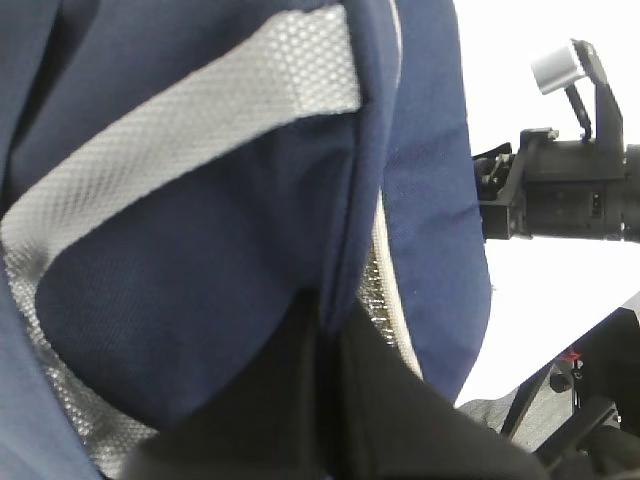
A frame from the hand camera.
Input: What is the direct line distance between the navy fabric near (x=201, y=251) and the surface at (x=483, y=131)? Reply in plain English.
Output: About 13.8 inches, straight-line.
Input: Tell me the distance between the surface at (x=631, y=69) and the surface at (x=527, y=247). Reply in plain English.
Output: ~9.6 inches
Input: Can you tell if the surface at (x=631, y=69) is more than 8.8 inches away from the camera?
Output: Yes
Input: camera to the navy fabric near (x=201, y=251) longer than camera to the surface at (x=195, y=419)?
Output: Yes
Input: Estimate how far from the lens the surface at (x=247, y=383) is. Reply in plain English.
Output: The camera is 3.0 inches from the surface at (x=247, y=383).
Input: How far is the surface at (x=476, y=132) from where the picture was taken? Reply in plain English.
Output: Around 16.4 inches.
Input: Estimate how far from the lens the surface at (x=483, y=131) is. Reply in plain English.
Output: I'd estimate 16.6 inches.
